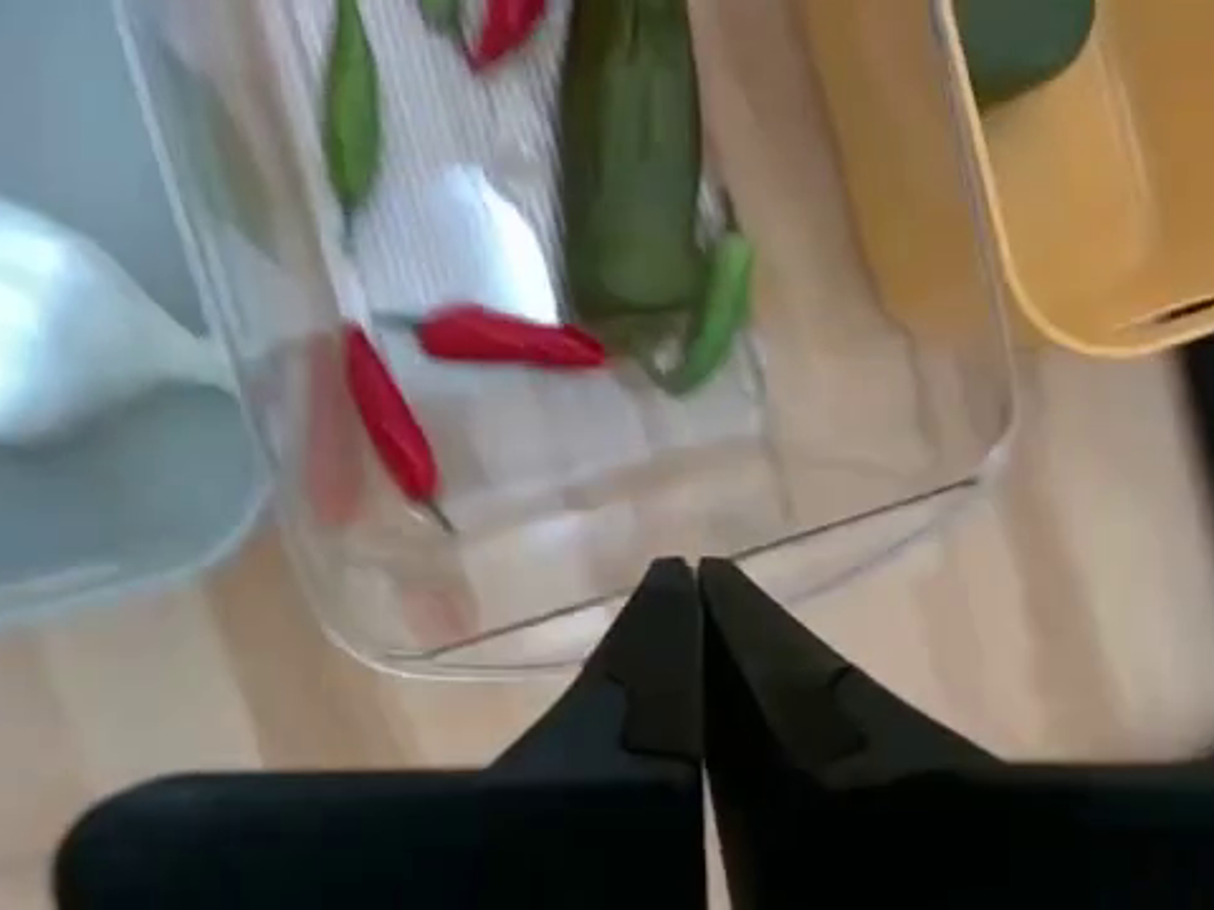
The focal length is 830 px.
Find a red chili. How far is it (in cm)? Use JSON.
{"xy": [471, 332], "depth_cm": 24.5}
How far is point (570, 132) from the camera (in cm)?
24.0
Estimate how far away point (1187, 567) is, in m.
0.32
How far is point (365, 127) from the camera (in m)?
0.24
